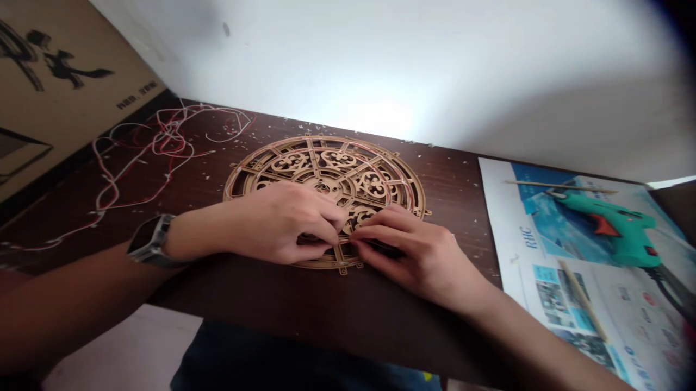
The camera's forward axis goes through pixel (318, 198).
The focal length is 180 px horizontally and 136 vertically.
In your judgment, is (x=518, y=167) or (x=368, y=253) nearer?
(x=368, y=253)

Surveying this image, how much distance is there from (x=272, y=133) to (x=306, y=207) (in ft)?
0.820

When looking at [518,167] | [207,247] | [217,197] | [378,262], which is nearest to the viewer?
[207,247]

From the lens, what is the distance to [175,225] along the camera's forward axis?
151 mm

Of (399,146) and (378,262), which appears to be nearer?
(378,262)

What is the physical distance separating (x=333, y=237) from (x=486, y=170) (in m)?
0.320

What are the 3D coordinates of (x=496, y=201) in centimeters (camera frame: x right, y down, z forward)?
(27.5, 0.7, 27.1)

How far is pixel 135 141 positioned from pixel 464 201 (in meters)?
0.528

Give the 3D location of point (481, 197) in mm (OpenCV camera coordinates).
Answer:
(255, -1, 274)

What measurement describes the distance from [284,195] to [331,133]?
0.784 ft

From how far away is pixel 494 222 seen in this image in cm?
25.4

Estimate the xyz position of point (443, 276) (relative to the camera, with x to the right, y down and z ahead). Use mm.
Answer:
(101, 84, 141)

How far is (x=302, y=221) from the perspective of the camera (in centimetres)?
13.2

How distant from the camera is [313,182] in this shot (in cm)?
25.3

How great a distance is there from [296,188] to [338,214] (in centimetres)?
5.6

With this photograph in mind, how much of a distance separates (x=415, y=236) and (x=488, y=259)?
0.168 metres

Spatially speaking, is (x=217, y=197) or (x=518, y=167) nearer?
(x=217, y=197)

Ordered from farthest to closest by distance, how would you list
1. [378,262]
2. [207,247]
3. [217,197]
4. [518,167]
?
[518,167] → [217,197] → [378,262] → [207,247]

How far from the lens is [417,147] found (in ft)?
1.037

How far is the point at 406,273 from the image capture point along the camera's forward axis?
0.164 meters

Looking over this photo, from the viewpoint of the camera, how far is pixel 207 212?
0.510ft

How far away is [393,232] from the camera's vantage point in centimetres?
16.3

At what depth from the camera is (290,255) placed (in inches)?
6.17
